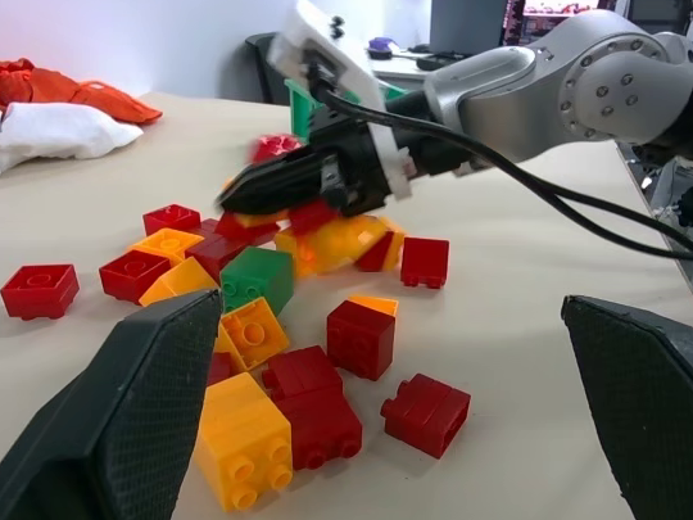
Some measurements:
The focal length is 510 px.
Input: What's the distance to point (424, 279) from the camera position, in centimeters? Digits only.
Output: 33.7
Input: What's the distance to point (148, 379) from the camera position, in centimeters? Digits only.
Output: 6.8
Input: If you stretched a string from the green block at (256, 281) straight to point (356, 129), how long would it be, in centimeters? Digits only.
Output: 9.8
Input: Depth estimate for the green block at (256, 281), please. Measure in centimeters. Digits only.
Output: 27.8
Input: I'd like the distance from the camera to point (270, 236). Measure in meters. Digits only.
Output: 0.329
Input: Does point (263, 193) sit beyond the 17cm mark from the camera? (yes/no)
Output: Yes
